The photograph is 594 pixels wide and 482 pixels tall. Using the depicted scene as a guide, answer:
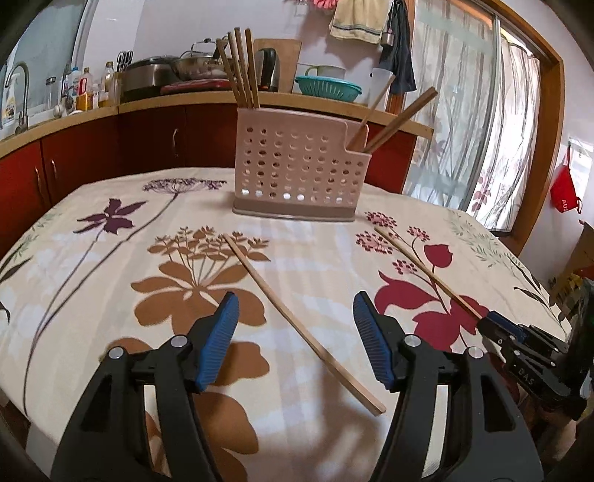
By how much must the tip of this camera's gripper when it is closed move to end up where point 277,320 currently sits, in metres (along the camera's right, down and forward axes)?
(-0.015, 0.030, 0.045)

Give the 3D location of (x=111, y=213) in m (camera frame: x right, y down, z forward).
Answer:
(-0.290, -0.041, 0.271)

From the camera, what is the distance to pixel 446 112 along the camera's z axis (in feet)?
3.429

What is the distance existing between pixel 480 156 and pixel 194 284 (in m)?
1.694

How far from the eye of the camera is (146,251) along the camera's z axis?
0.217 metres

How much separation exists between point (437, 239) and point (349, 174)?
194mm

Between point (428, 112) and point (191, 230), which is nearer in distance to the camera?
point (191, 230)

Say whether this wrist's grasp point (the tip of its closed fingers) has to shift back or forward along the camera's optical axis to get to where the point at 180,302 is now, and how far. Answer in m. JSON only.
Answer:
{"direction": "forward", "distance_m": 0.041}

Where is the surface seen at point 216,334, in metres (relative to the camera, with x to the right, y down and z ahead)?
(-0.033, 0.039, 0.085)

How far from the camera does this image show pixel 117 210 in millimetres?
282

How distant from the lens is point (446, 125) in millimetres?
1090

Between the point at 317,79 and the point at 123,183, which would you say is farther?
the point at 317,79

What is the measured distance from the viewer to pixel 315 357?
0.150m

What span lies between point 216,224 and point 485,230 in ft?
1.965

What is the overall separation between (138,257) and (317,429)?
0.760 feet

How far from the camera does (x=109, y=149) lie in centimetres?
62.4

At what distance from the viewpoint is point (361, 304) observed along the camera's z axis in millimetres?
108

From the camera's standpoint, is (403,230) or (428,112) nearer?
(403,230)

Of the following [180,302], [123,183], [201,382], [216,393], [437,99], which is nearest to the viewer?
[201,382]

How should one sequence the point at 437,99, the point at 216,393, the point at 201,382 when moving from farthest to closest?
the point at 437,99, the point at 216,393, the point at 201,382

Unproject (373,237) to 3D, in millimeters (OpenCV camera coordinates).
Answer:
(108, -3, 311)

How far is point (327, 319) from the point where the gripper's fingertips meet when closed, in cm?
6.6

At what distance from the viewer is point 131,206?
29.3cm

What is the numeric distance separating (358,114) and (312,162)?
38.8 centimetres

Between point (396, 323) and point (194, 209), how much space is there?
1.003 ft

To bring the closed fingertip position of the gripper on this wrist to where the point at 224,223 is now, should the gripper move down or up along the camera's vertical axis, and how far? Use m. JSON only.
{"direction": "up", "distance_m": 0.056}

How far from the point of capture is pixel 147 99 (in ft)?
1.873
